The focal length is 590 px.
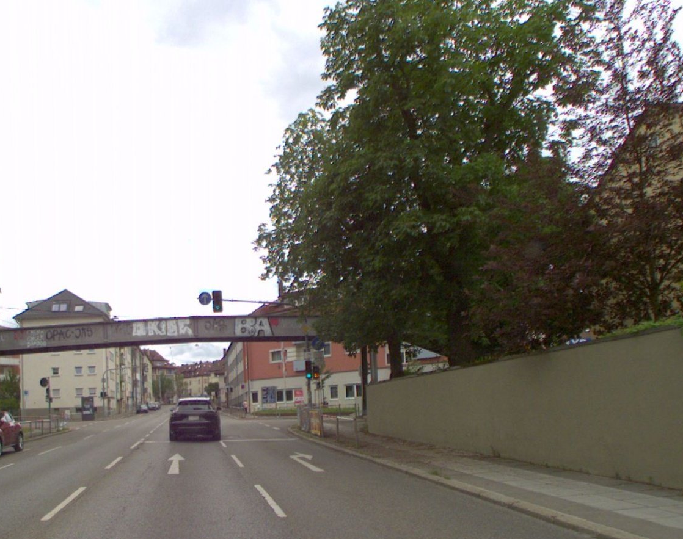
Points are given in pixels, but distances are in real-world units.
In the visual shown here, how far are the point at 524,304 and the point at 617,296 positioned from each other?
1453 mm

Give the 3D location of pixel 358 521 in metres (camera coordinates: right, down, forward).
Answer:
(0.22, 3.05, 7.23)

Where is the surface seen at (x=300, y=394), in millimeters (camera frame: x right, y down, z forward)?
(-3819, 11047, 54226)

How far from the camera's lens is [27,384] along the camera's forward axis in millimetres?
64468

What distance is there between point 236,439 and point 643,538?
17876 millimetres

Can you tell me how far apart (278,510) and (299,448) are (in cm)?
1077

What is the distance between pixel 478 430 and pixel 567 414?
128 inches

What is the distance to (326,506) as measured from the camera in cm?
824

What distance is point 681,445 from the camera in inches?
357

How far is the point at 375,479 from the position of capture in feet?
36.9

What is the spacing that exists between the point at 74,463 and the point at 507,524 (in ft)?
36.0

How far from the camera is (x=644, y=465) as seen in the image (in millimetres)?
9631

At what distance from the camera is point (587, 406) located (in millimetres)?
10900

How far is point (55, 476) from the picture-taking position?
1103cm

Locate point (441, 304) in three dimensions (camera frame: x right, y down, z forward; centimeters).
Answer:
(237, 96, 1659)

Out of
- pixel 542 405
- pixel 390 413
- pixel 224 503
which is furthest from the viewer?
pixel 390 413

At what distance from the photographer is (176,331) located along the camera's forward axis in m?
31.5

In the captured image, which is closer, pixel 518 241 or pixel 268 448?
pixel 518 241

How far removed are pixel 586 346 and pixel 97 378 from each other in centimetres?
6595

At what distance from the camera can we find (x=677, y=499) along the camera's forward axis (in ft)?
27.2

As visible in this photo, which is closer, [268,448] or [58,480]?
[58,480]

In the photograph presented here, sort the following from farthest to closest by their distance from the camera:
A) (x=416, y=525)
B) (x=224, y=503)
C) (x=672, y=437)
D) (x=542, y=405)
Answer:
(x=542, y=405) → (x=672, y=437) → (x=224, y=503) → (x=416, y=525)
